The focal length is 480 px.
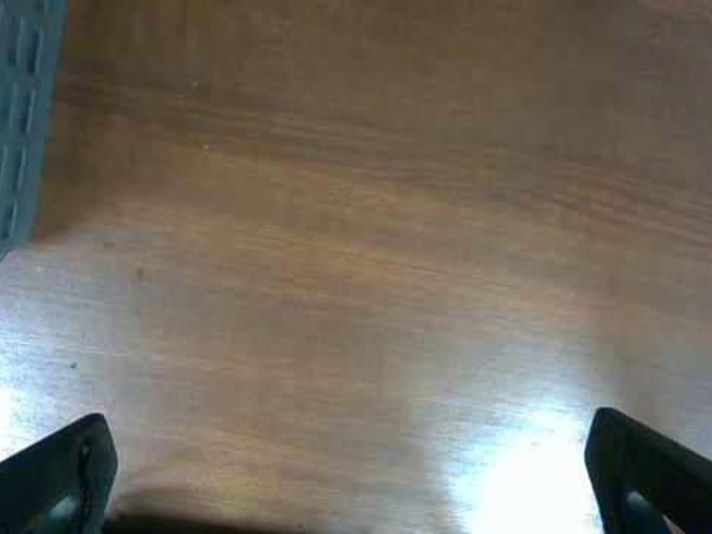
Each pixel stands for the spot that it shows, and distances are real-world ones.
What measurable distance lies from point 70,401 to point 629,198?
0.475 meters

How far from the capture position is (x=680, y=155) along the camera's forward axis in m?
0.384

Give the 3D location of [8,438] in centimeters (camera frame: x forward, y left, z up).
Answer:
(37.8, 27.7, -13.7)

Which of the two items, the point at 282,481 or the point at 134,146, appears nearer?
the point at 134,146

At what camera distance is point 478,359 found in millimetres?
395

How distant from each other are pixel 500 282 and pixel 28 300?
1.208ft

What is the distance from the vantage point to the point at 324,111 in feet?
1.188

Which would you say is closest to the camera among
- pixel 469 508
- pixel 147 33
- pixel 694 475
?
pixel 694 475

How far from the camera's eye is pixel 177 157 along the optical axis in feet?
1.180

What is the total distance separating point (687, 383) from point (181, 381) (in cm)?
42.5

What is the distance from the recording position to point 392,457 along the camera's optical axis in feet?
1.316

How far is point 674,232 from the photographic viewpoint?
1.285 feet

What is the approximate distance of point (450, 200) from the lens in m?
0.377

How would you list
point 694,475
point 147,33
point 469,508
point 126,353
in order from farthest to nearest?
1. point 469,508
2. point 126,353
3. point 147,33
4. point 694,475

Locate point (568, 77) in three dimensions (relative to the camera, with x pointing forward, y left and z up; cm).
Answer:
(37.1, -16.4, 14.6)

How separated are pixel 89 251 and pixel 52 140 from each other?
85mm

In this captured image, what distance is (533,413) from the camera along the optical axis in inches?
15.91

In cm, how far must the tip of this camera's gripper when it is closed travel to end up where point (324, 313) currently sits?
28.8

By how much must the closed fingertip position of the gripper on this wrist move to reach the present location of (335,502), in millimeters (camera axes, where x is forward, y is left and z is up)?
(308, 16, -164)

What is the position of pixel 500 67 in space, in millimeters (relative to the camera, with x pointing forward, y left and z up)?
(366, -110, 152)

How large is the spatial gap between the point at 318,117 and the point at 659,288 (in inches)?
12.24

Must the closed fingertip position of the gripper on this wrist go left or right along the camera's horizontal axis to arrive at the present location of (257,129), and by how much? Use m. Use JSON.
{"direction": "left", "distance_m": 0.073}

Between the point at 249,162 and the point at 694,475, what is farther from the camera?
the point at 249,162

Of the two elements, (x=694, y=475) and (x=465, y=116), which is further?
(x=465, y=116)

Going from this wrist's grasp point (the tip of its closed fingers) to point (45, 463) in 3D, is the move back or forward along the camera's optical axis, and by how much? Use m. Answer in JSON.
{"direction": "back", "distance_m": 0.021}

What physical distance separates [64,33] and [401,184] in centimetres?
26.8

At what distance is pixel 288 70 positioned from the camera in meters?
0.357
